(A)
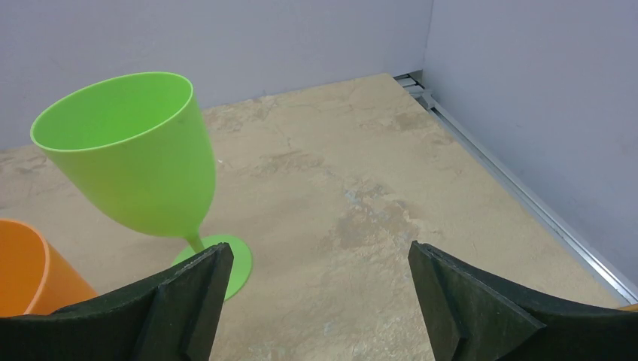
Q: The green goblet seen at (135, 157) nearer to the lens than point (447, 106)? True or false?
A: True
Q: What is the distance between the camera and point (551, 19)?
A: About 30.9 centimetres
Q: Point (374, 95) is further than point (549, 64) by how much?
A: About 17.1 centimetres
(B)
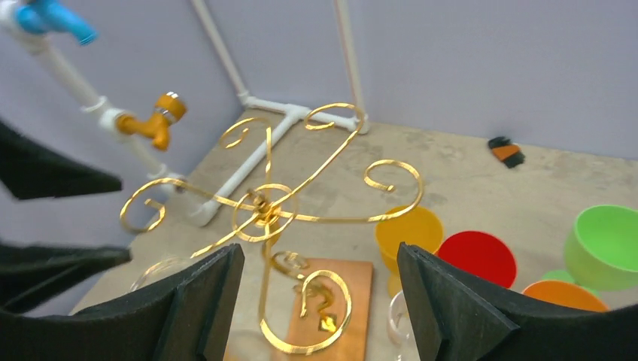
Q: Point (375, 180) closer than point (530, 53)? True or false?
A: False
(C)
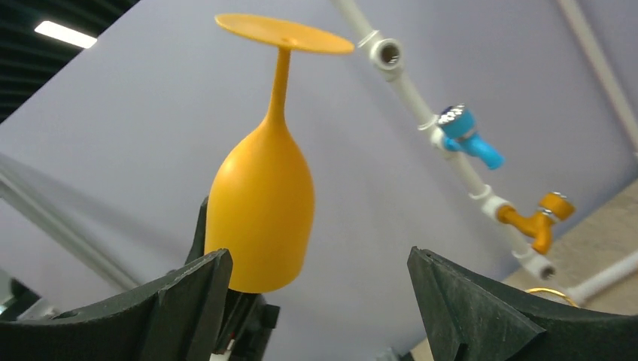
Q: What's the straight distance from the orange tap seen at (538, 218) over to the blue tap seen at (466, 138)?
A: About 16.4 centimetres
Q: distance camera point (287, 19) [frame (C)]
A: About 58.6 centimetres
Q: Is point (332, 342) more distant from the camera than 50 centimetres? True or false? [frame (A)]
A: False
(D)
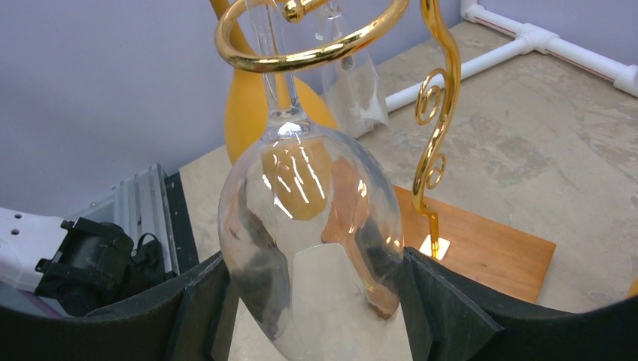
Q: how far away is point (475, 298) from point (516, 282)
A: About 29.7 centimetres
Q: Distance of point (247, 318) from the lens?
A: About 39.4 centimetres
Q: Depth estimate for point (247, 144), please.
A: About 18.7 centimetres
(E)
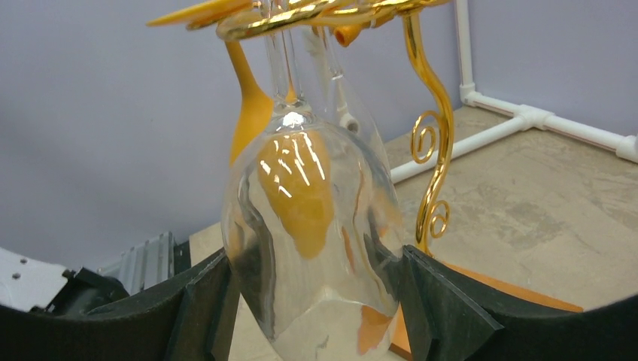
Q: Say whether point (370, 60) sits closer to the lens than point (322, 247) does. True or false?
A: False
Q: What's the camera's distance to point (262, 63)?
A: About 59.6 centimetres
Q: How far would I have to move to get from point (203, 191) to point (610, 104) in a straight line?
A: About 71.7 centimetres
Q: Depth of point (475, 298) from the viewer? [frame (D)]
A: About 7.9 centimetres
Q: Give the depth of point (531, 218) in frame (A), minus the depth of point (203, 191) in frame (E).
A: -33.7 centimetres
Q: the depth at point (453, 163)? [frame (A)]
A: About 37.2 centimetres
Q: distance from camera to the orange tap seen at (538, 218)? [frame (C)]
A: About 43.5 centimetres
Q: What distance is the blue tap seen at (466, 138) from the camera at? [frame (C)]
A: About 38.5 centimetres
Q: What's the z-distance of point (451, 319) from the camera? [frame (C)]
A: About 9.8 centimetres
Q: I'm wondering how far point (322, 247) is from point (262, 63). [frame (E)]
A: About 56.3 centimetres
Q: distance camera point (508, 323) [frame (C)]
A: About 6.8 centimetres
